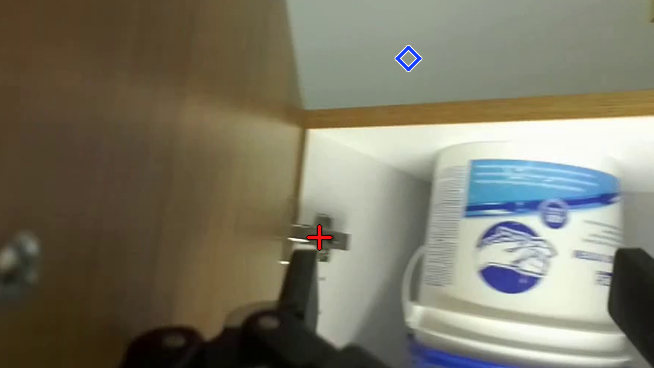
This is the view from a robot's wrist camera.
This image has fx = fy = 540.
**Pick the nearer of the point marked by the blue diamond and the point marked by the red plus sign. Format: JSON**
{"estimate": "point marked by the red plus sign"}

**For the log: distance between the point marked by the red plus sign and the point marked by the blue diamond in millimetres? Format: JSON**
{"estimate_mm": 450}

